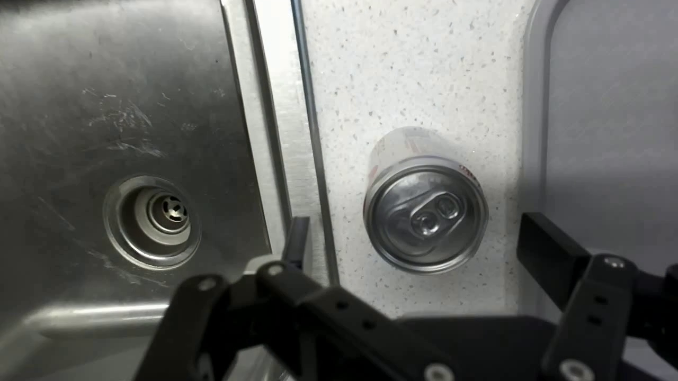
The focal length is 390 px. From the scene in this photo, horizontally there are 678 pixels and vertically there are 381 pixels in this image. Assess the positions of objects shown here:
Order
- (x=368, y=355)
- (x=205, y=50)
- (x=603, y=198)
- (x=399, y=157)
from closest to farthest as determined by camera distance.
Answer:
(x=368, y=355)
(x=399, y=157)
(x=603, y=198)
(x=205, y=50)

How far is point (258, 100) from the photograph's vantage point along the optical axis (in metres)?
0.27

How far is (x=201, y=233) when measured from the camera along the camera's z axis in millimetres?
430

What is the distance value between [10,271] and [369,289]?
437 mm

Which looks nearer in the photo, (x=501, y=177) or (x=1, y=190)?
(x=501, y=177)

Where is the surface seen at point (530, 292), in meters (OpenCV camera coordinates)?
(0.141, 0.076, 0.290)

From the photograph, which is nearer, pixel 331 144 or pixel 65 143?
pixel 331 144

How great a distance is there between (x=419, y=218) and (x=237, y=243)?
0.29 meters

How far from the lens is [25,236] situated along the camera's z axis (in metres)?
0.44

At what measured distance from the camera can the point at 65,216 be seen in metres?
0.43

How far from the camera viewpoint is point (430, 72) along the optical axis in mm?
258

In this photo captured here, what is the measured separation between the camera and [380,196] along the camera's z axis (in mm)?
177

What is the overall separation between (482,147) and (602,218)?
0.325 feet

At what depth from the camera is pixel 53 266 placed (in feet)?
1.48

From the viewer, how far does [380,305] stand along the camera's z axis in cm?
30.2

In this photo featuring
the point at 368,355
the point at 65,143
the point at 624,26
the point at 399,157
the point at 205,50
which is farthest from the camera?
the point at 65,143

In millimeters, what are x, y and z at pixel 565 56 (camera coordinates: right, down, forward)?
(142, -85, 246)

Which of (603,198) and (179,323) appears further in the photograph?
(603,198)

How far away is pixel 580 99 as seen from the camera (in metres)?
0.25

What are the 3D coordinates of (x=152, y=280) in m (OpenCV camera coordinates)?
(-0.216, 0.102, 0.444)

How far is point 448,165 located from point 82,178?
41.1cm

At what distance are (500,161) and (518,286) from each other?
9.7 centimetres

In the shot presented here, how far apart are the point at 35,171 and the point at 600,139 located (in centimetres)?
52.9
